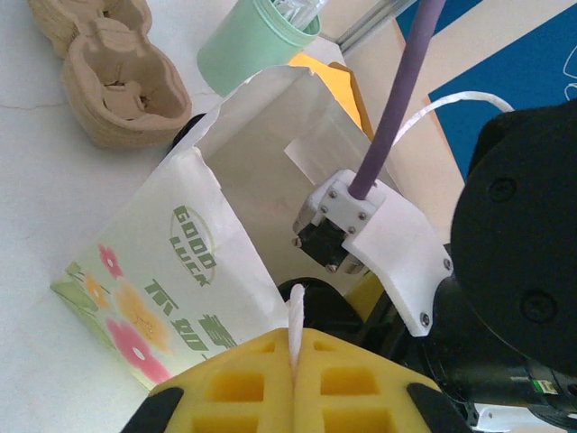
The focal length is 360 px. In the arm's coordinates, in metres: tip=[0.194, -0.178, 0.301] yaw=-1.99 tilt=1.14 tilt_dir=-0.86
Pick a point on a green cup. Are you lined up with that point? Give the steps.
Green cup: pixel (255, 38)
Where the gripper would land, going straight down: (53, 394)
Gap right in the picture ≈ 0.089 m
Gap up in the picture ≈ 0.405 m
Picture right, in the arm's axes = (cos(yaw), sin(yaw)) = (cos(-1.99), sin(-1.99)) = (-0.407, -0.913)
Picture up, in the arm's axes = (-sin(yaw), cos(yaw)) = (0.913, -0.407)
Move = gap right × picture right + gap up × picture up = 0.089 × (-0.407, -0.913) + 0.405 × (0.913, -0.407) = (0.334, -0.246) m
New position = tip + move = (0.194, -0.178) + (0.334, -0.246) = (0.528, -0.424) m
Length of the move = √(0.334² + (-0.246)²) = 0.415 m
Lined up (within 0.02 m)? 0.415 ≥ 0.02, so no
